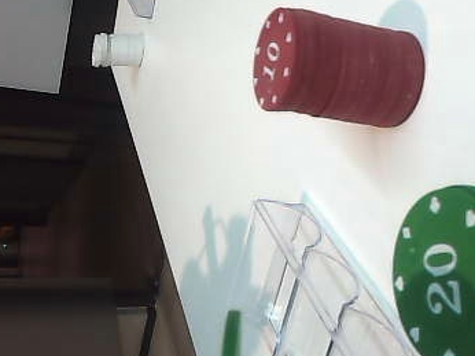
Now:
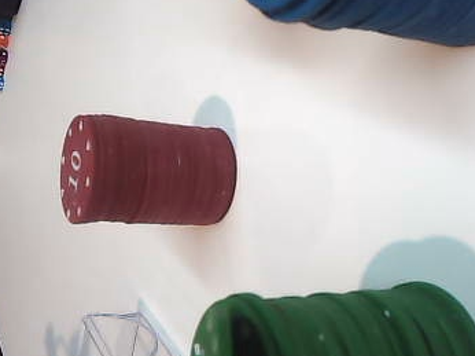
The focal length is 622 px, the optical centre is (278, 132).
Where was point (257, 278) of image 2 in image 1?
[438, 182]
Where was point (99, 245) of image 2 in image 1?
[263, 139]
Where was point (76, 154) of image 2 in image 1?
[273, 45]
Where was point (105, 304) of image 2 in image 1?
[266, 193]
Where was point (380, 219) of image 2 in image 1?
out of view
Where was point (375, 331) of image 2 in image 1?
out of view
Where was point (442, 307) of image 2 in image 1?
out of view
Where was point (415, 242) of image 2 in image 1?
out of view
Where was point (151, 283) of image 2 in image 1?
[318, 178]
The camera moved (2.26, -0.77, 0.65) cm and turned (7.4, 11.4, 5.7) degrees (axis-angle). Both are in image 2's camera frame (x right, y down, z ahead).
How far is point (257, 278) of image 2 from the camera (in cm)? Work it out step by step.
Same point in image 1: (438, 182)
Lens distortion: small
Without the rotation = (438, 182) rotated by (-7.4, -11.4, -5.7) degrees = (321, 251)
Parallax in x = 321 − 257 = 64 px
Pixels from centre = 321 − 278 = 43 px
Depth = (focal length × move right − pixels from centre × move ahead) / parallax = (622 × 2.26 − 43 × 0.65) / 64 = (1405.72 − 27.95) / 64 = 1377.77 / 64 = 21.5 cm
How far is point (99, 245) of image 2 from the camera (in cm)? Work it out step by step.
Same point in image 1: (263, 139)
Lens distortion: small
Without the rotation = (263, 139) rotated by (-7.4, -11.4, -5.7) degrees = (141, 229)
Parallax in x = 141 − 99 = 42 px
Pixels from centre = 141 − 278 = -137 px
Depth = (focal length × move right − pixels from centre × move ahead) / parallax = (622 × 2.26 − (-137) × 0.65) / 42 = (1405.72 − (-89.05)) / 42 = 1494.77 / 42 = 35.6 cm
